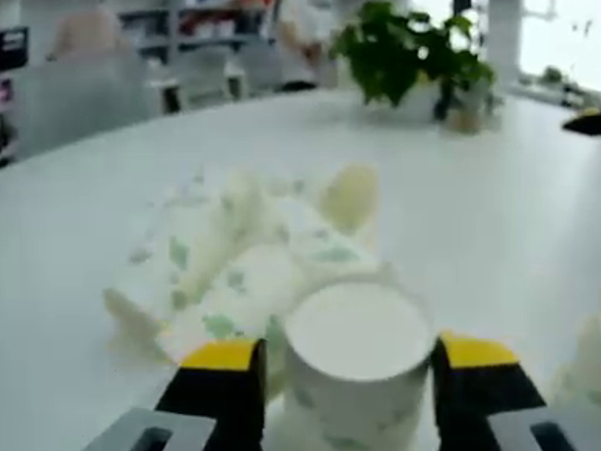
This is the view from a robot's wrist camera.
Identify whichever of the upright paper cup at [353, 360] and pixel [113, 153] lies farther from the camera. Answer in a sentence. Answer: Of the pair the upright paper cup at [353, 360] and pixel [113, 153], the one farther out is pixel [113, 153].
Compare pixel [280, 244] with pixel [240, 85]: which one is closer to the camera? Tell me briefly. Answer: Depth-wise, of pixel [280, 244] and pixel [240, 85], the nearer is pixel [280, 244].
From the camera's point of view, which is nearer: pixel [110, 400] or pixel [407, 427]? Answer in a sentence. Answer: Out of pixel [110, 400] and pixel [407, 427], closest to the camera is pixel [407, 427].
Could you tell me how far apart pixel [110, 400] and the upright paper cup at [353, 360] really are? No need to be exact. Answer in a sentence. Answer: The estimated distance from the upright paper cup at [353, 360] to pixel [110, 400] is 16 cm.
